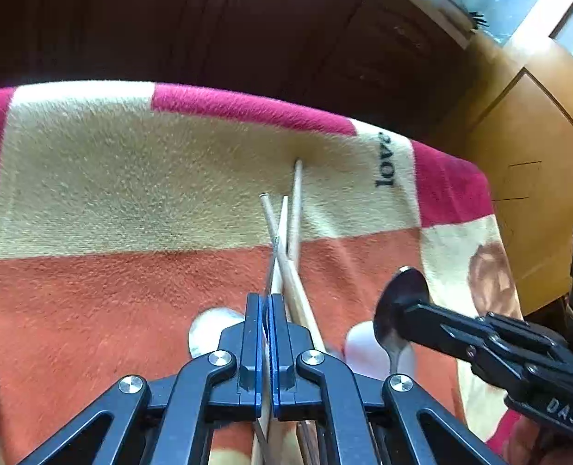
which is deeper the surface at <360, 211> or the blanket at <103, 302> The surface at <360, 211>
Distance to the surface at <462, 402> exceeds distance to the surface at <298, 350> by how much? Around 10.3 centimeters
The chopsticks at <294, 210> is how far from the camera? Around 18.8 centimeters
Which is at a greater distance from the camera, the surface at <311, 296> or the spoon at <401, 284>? The surface at <311, 296>
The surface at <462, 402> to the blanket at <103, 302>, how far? Around 29.4 centimeters
